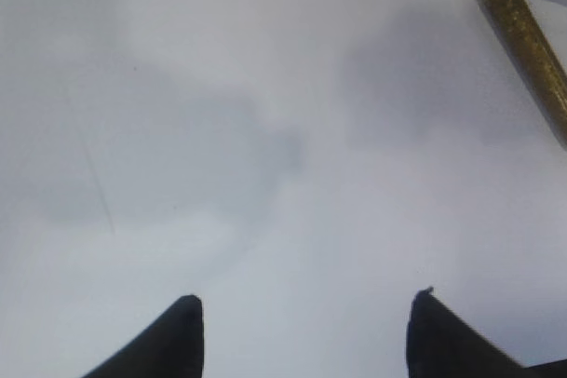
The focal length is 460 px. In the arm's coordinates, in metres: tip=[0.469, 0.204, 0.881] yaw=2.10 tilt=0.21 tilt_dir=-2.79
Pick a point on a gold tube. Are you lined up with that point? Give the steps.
Gold tube: pixel (545, 77)
Where the gripper would land: (295, 234)
Offset right in the picture ≈ 0.113 m
Offset up in the picture ≈ 0.076 m
Picture right, in the arm's axes = (cos(yaw), sin(yaw)) = (cos(2.10), sin(2.10)) = (-0.505, 0.863)
Picture up, in the arm's axes = (-sin(yaw), cos(yaw)) = (-0.863, -0.505)
Move = offset right × picture right + offset up × picture up = 0.113 × (-0.505, 0.863) + 0.076 × (-0.863, -0.505) = (-0.123, 0.059) m
Target = tip + move = (0.469, 0.204) + (-0.123, 0.059) = (0.346, 0.263) m
Distance to move = √((-0.123)² + 0.059²) = 0.136 m
Lined up (within 0.02 m)? 0.136 ≥ 0.02, so no
